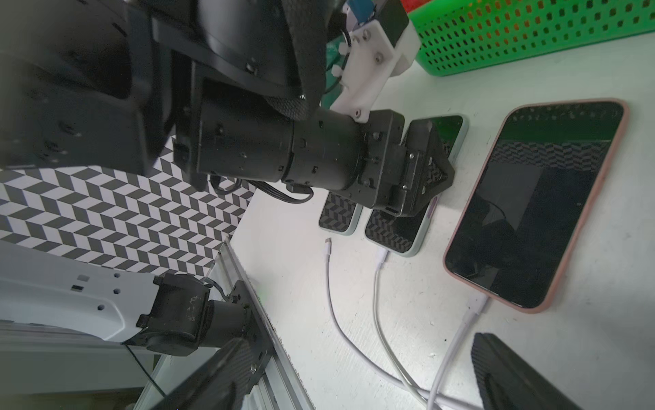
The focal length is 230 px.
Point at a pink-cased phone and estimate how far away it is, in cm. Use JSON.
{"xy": [531, 206], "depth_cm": 16.8}
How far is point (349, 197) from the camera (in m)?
0.18
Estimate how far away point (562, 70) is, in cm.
18.8
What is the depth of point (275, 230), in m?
0.42
